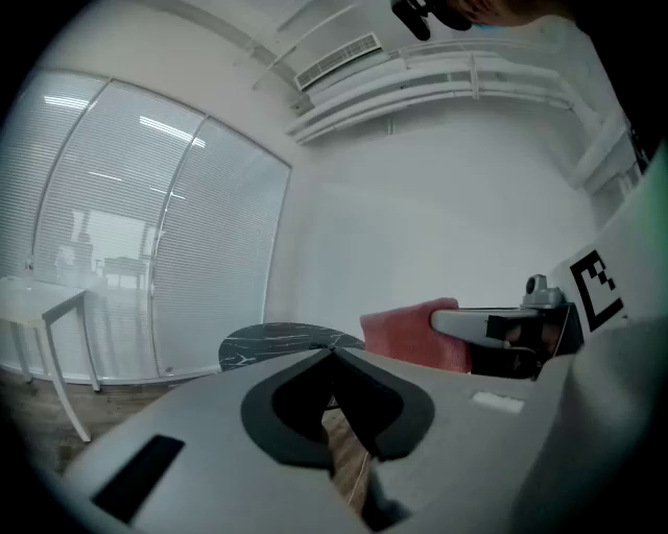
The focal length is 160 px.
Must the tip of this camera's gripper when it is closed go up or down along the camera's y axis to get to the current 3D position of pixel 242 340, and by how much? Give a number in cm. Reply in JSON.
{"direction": "down", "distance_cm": 31.0}

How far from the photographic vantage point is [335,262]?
4.984ft

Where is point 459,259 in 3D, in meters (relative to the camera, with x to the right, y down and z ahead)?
(0.881, -0.064, 0.934)

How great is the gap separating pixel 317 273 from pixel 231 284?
852 mm

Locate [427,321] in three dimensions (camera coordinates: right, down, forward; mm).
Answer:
(103, 59, 154)

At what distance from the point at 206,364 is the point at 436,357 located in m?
1.816

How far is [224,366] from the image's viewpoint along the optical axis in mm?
452

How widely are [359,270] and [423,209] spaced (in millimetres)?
736

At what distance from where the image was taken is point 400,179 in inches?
49.09

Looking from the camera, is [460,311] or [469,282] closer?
[460,311]

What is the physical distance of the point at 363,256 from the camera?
1.362 meters

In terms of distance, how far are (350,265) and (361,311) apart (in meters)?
0.420

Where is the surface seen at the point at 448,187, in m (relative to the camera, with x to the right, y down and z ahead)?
(0.909, -0.646, 1.012)

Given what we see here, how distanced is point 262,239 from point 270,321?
912 mm

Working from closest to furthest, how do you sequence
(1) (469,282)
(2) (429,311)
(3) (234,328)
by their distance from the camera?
(2) (429,311)
(1) (469,282)
(3) (234,328)

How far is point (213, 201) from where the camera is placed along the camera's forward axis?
1.117 meters

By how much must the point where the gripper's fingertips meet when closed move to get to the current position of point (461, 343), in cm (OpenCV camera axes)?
(11.8, 2.1, 1.1)

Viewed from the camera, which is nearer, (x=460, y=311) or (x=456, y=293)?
(x=460, y=311)

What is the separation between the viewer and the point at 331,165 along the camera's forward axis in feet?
5.752

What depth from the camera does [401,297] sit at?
3.715 ft

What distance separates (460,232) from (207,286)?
2.064 meters

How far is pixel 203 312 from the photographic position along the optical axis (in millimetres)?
1117

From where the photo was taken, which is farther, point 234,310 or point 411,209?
point 234,310

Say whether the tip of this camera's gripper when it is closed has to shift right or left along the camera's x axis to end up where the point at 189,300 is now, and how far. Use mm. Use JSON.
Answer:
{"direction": "left", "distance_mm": 1203}

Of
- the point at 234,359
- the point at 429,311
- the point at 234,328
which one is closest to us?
the point at 429,311

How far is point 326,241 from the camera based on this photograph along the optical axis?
1.620m

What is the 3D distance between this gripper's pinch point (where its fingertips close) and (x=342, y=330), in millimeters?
1347
